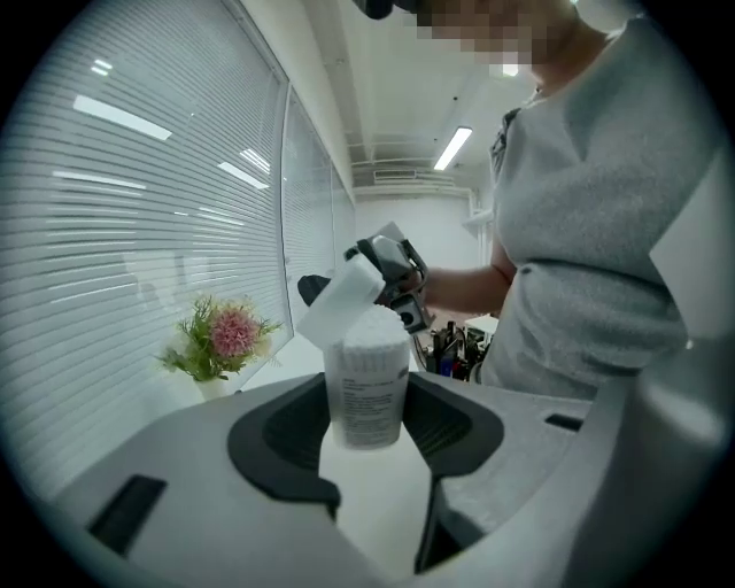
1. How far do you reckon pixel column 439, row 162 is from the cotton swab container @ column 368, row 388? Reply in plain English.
They're about 3.54 m apart.
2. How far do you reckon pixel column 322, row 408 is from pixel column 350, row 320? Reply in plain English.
They're about 0.06 m apart.
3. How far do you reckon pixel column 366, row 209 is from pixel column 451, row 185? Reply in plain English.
They're about 2.07 m apart.
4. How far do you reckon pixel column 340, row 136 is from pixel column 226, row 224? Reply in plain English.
They're about 2.73 m apart.
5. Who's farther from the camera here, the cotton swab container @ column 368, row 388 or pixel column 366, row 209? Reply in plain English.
It's pixel column 366, row 209.
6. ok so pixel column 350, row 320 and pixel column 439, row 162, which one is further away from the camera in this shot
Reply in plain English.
Pixel column 439, row 162 lies farther out.
